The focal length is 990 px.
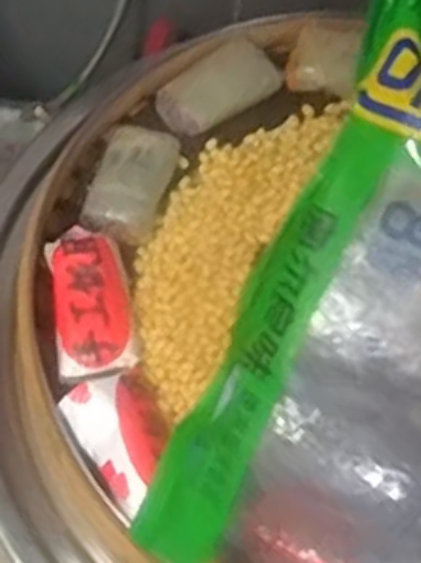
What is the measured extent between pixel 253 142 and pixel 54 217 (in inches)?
6.76

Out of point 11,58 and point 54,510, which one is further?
point 11,58

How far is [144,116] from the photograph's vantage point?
2.720ft

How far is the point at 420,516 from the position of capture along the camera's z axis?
12.15 inches

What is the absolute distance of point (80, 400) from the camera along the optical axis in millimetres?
670

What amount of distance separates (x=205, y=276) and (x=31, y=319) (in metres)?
0.136

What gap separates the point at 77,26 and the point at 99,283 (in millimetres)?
696

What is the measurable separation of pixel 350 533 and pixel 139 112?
567 millimetres

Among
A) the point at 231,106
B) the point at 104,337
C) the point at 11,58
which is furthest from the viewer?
the point at 11,58

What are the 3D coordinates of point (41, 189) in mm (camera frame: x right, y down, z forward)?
(-137, -74, 790)

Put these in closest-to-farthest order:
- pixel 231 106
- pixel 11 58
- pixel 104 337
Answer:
1. pixel 104 337
2. pixel 231 106
3. pixel 11 58

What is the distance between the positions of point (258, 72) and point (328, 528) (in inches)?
21.70

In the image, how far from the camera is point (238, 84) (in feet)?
2.632

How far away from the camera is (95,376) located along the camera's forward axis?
0.676 meters

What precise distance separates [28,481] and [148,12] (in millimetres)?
614

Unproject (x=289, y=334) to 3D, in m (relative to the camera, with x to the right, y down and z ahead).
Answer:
(0.024, 0.016, 0.307)

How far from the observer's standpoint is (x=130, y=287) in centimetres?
74.5

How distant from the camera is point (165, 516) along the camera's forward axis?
1.167 ft

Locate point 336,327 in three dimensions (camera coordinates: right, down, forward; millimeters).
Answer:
(37, 14, 303)

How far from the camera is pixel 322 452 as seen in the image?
31.0 centimetres

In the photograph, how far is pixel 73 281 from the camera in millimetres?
702
